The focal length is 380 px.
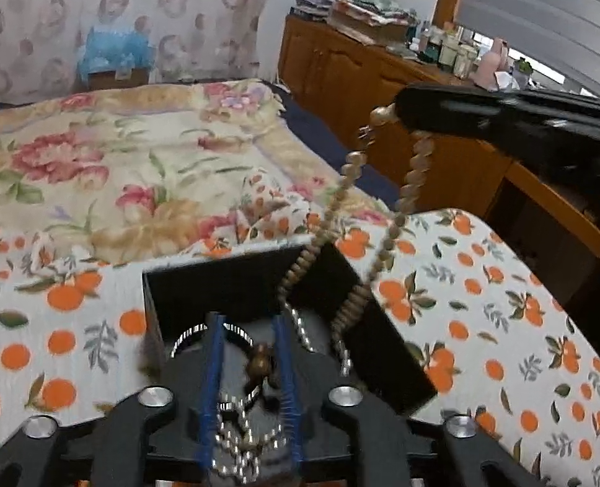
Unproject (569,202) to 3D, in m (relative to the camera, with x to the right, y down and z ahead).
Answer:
(0.892, -0.122, 1.020)

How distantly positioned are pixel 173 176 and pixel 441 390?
2.531 feet

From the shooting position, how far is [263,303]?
256 millimetres

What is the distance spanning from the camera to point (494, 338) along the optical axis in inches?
12.09

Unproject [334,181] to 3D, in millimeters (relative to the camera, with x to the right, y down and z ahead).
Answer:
(93, -164, 1001)

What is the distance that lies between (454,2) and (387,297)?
191.5 cm

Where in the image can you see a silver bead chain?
(245,452)

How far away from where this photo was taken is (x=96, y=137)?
0.925 metres

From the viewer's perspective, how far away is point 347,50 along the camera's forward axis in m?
1.672

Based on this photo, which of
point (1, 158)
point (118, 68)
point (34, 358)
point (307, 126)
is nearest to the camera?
point (34, 358)

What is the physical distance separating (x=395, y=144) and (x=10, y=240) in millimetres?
1461

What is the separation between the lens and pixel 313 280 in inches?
10.48

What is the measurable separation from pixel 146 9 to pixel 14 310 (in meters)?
1.883

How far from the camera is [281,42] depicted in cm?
207.3

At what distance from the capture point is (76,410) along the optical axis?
0.179 meters

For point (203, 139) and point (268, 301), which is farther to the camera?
point (203, 139)

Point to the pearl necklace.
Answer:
[408,196]

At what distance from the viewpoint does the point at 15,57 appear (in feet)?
4.194

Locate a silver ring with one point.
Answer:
(187,335)

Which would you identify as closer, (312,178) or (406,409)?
(406,409)
